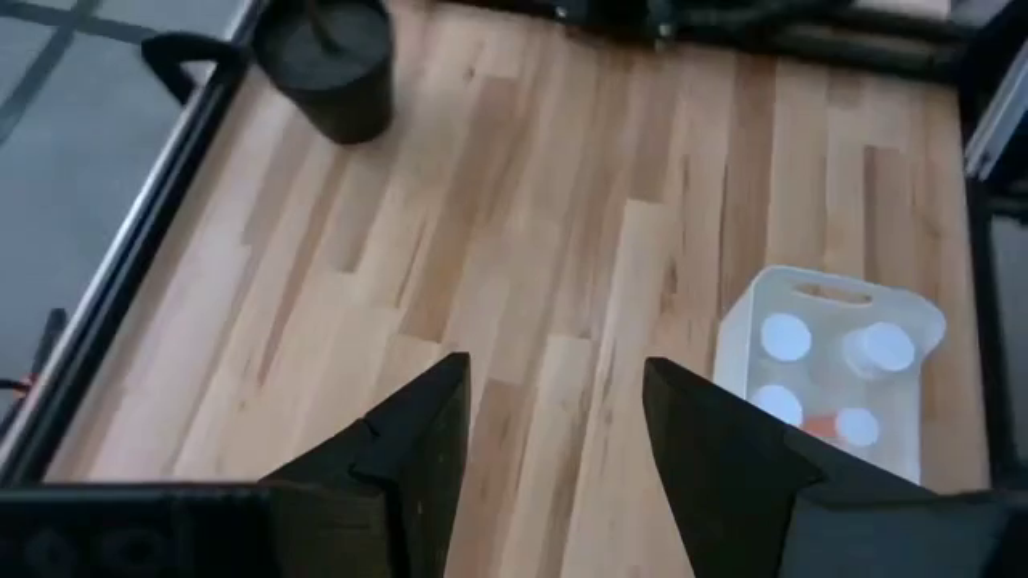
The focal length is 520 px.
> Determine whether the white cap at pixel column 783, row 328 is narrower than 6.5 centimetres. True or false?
True.
